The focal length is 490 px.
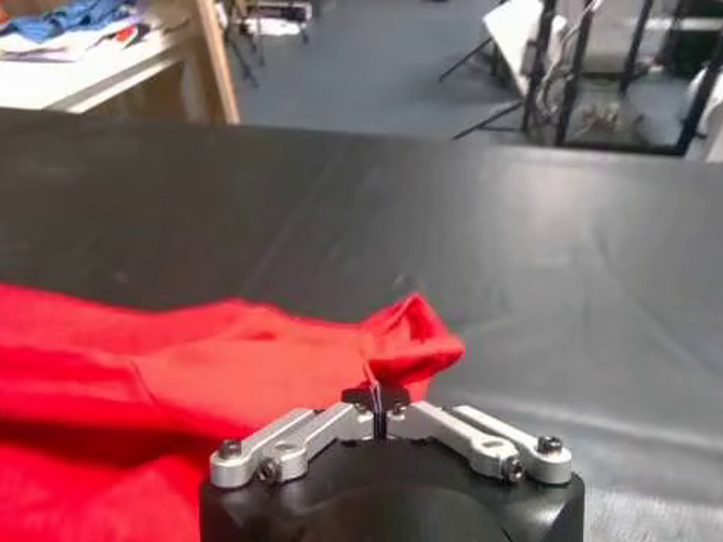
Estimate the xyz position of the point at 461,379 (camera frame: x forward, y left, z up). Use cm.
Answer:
(29.9, -6.2, -6.7)

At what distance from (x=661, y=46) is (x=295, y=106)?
7.808 feet

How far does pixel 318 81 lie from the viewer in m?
3.22

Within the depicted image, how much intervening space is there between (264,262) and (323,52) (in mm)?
3732

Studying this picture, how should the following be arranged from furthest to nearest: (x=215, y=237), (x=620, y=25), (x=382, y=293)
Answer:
(x=620, y=25) > (x=215, y=237) > (x=382, y=293)

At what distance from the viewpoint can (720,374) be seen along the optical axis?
29.5 centimetres

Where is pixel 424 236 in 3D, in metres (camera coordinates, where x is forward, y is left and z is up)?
(0.417, -0.054, 0.029)

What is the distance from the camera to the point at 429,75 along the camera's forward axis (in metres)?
3.21

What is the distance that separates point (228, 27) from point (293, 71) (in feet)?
2.79

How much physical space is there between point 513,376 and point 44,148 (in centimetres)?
60.2

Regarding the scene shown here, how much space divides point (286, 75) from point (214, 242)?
10.534ft

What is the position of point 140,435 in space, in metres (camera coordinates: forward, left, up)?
(0.254, 0.118, -0.088)

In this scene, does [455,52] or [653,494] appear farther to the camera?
[455,52]

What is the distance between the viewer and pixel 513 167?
1.658 feet

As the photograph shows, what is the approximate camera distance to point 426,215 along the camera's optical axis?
0.44m

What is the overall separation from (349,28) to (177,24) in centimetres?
353.8

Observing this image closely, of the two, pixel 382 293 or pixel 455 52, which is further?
pixel 455 52

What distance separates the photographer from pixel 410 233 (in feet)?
1.38

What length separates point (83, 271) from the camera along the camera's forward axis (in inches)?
15.55

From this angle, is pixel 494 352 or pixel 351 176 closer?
pixel 494 352

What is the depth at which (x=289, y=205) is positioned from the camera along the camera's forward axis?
18.26 inches

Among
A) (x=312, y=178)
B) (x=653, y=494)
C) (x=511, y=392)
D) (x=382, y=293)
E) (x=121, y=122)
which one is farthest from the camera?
(x=121, y=122)

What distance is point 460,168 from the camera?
1.664 feet
